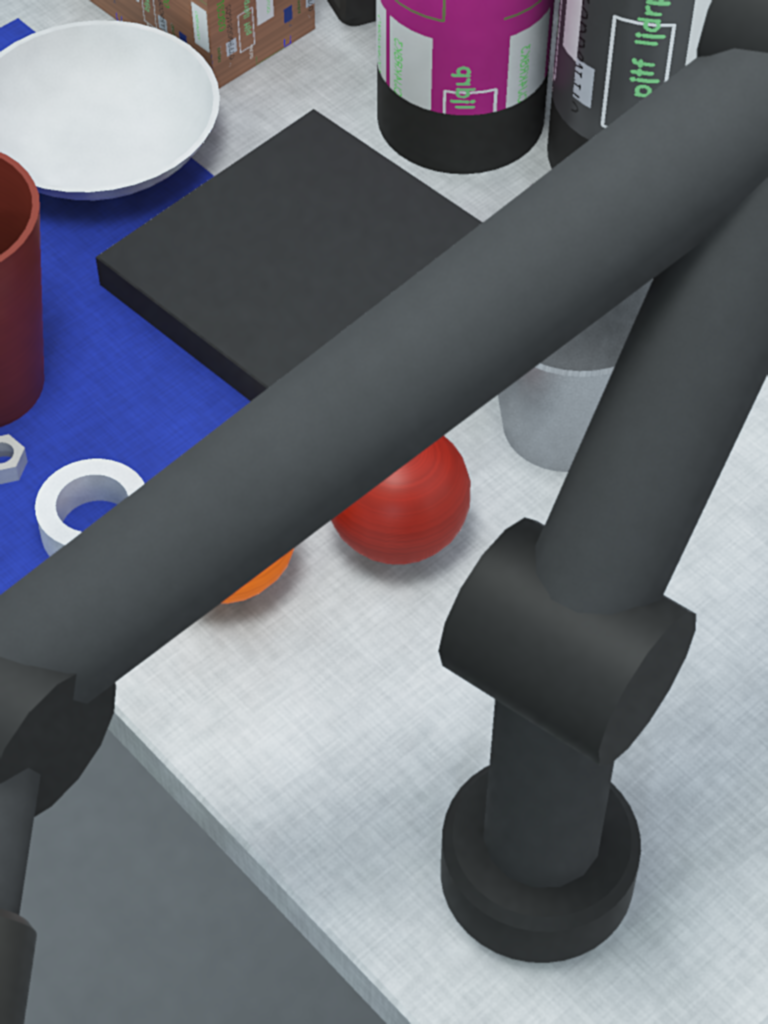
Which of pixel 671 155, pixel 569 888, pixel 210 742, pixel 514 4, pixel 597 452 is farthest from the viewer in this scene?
pixel 514 4

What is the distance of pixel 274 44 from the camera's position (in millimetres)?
1090

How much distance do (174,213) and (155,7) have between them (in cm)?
14.6

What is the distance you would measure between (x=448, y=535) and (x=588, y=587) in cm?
23.5

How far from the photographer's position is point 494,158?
1.035m

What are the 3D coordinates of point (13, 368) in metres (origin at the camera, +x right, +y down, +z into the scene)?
(-0.165, -0.064, 0.907)

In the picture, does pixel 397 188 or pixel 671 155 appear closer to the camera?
pixel 671 155

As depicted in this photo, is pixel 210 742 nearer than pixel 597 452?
No

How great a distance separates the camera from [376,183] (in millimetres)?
1004

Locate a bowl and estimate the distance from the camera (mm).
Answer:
(103, 107), 1062 mm

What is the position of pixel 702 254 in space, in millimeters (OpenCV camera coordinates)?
(94, -76, 598)

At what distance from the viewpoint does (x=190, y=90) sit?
1.049 metres

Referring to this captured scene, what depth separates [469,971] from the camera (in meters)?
0.776

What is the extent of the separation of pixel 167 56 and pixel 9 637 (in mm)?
515

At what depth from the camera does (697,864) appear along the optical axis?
0.803 metres

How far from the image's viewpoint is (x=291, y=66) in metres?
1.090

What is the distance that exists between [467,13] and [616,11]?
0.239 ft

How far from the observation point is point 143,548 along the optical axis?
2.011 feet
